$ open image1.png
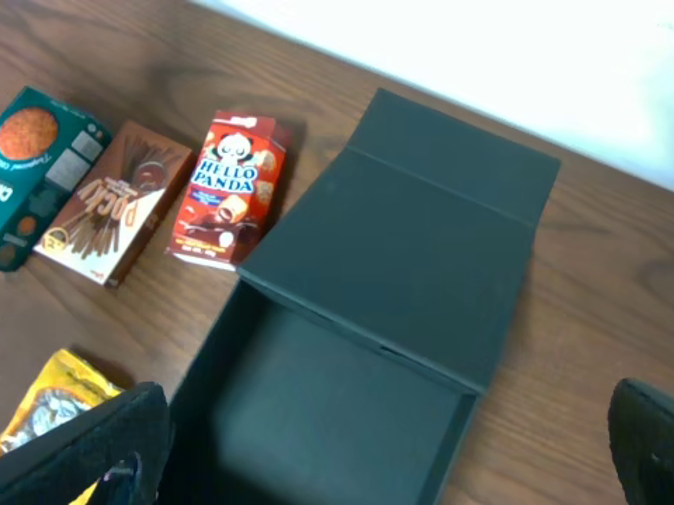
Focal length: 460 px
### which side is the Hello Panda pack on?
left

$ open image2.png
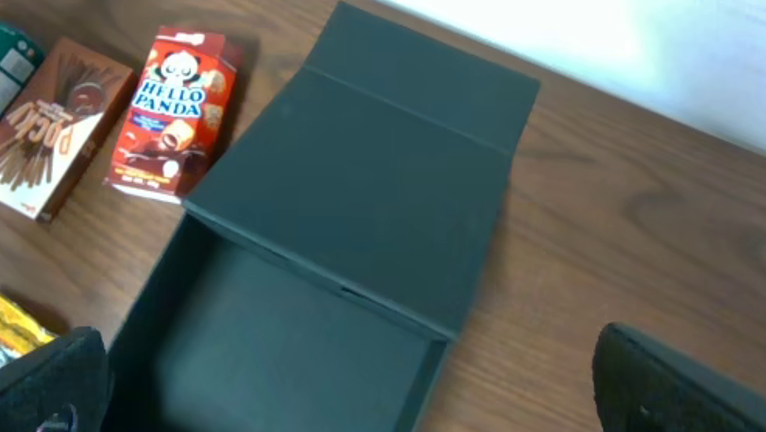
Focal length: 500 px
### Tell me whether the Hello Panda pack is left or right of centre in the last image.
left

